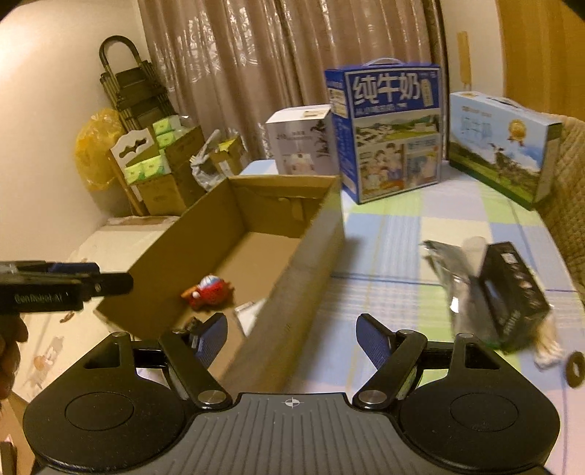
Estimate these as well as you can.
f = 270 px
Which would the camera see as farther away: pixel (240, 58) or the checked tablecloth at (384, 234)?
Pixel (240, 58).
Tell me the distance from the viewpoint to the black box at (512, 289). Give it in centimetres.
Approx. 24 cm.
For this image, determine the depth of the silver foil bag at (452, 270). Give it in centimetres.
Approx. 32 cm.
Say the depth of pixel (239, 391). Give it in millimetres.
Approx. 210 mm.
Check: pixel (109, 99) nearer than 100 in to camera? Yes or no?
Yes.
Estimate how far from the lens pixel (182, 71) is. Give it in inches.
Approx. 59 in.
